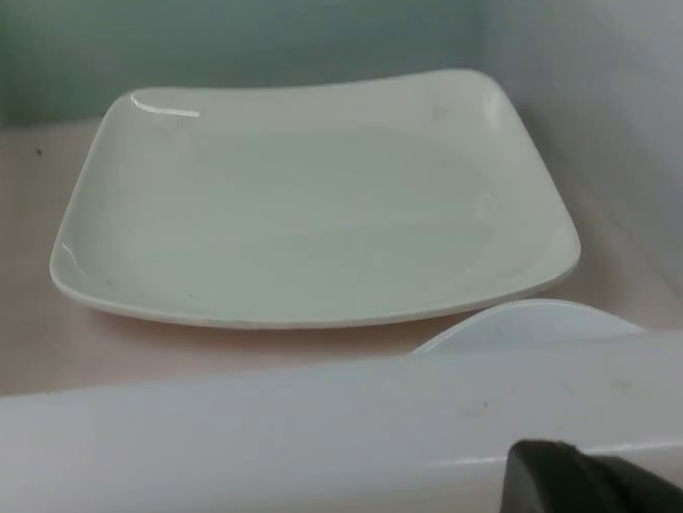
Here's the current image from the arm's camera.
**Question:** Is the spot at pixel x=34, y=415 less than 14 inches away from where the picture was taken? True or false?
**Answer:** True.

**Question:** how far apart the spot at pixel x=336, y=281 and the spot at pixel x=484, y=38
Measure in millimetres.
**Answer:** 257 millimetres.

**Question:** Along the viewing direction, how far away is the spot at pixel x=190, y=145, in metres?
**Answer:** 0.554 metres.

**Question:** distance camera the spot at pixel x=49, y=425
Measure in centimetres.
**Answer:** 14.8 centimetres.

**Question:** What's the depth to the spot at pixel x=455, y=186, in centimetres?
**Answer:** 50.3 centimetres.

